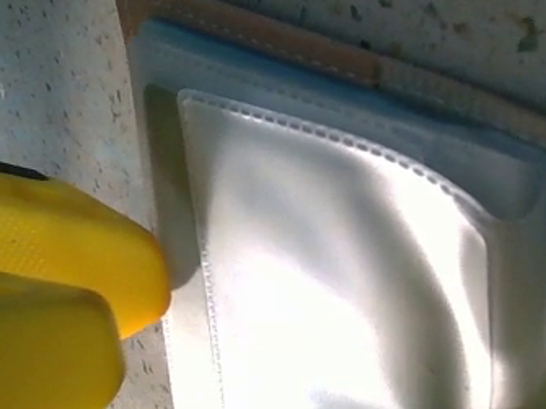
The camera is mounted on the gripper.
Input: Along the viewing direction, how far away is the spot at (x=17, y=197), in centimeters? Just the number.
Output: 11.9
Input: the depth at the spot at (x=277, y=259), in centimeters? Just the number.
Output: 10.3
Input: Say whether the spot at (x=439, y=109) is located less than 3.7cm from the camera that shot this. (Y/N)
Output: N
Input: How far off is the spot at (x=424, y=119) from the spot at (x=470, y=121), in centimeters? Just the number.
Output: 0.5
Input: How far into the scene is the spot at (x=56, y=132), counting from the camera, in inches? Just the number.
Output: 7.4
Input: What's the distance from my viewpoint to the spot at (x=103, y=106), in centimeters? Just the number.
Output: 15.6
